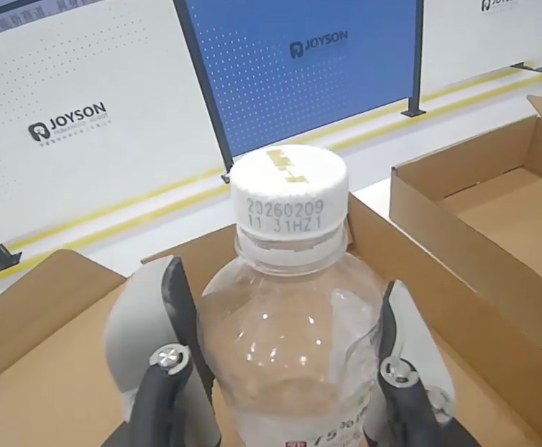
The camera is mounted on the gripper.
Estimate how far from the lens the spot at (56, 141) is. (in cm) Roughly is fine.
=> Approximately 195 centimetres.
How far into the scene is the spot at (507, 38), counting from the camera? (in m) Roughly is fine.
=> Looks like 2.68 metres.
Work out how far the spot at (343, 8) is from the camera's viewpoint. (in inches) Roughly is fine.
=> It's 86 inches away.
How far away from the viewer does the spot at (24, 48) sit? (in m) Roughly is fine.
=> Close to 1.73 metres.
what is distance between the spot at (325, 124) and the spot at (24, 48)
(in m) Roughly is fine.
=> I get 1.73 metres.
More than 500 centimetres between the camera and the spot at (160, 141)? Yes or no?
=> No.
